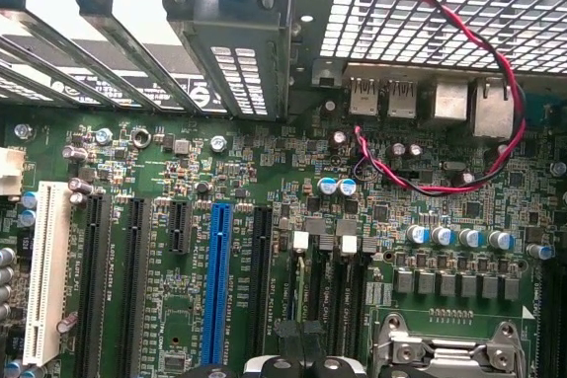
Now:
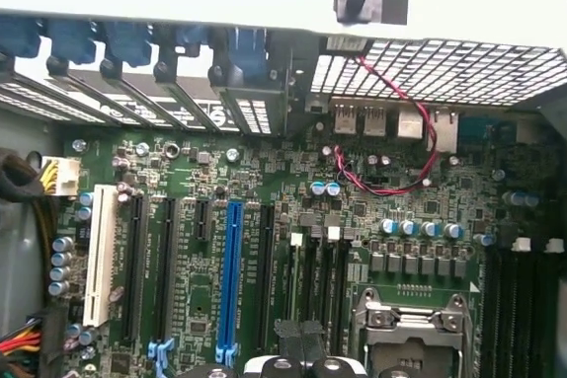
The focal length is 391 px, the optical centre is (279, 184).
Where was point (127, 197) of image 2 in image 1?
[83, 198]
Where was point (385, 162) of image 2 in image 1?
[415, 152]
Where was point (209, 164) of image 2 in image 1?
[189, 155]
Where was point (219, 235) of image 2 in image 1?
[202, 246]
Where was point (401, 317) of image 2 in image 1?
[435, 351]
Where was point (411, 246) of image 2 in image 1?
[447, 259]
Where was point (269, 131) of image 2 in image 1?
[264, 111]
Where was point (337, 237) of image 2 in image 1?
[353, 249]
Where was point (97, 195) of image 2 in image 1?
[42, 195]
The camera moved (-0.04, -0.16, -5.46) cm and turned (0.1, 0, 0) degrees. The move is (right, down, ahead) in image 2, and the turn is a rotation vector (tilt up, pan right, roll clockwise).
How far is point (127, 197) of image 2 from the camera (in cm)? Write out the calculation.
In image 1: (83, 198)
Lens distortion: small
With the camera's turn undone = (83, 198) rotated by (-0.1, 0, 0) degrees = (83, 199)
Disparity in x = 83 - 127 = -44 px
Pixels from centre = 83 - 279 = -196 px
Depth = (focal length * move right - pixels from centre * move ahead) / disparity = (391 * (-0.04) - (-196) * (-5.46)) / (-44) = (-15.64 - 1070.16) / (-44) = -1085.8 / (-44) = 24.7 cm
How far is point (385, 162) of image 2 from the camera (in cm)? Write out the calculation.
In image 1: (415, 152)
Lens distortion: small
With the camera's turn undone = (415, 152) rotated by (-0.1, 0, 0) degrees = (415, 153)
Disparity in x = 415 - 385 = 30 px
Pixels from centre = 415 - 279 = 136 px
Depth = (focal length * move right - pixels from centre * move ahead) / disparity = (391 * (-0.04) - 136 * (-5.46)) / 30 = (-15.64 - (-742.56)) / 30 = 726.92 / 30 = 24.2 cm
